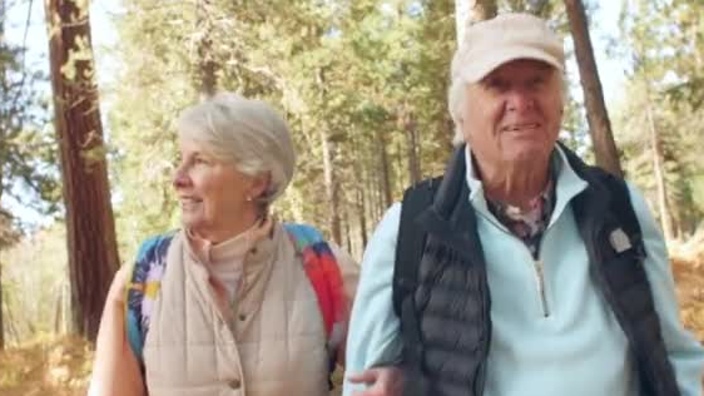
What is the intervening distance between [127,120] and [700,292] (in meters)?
9.83

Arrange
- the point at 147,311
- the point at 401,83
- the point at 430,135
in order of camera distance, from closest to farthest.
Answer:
the point at 147,311 < the point at 401,83 < the point at 430,135

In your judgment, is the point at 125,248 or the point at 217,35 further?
the point at 125,248

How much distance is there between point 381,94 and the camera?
23.3m

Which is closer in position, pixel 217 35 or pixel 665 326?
pixel 665 326

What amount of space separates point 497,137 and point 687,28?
23319 millimetres

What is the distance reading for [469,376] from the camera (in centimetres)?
189

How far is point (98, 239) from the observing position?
868cm

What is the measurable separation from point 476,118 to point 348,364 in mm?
728

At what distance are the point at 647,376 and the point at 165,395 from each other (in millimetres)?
1283

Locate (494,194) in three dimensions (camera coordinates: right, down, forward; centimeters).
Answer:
(37, -1, 209)

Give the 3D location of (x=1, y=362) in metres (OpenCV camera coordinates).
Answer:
(-3.76, 1.77, 8.50)

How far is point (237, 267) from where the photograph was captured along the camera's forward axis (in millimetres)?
2361

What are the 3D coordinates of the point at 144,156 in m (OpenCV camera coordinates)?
(-3.21, -0.65, 12.25)

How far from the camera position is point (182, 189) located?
2.34 m

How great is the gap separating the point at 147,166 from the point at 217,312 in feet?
33.2

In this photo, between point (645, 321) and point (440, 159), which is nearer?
point (645, 321)

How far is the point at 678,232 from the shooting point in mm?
39000

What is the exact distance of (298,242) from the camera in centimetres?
248

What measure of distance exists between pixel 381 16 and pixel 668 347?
70.9 feet

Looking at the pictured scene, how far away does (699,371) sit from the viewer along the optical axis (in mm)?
2043

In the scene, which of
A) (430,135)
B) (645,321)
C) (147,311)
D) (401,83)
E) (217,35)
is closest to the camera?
(645,321)

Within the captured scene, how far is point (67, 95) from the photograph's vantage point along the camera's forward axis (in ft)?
27.9
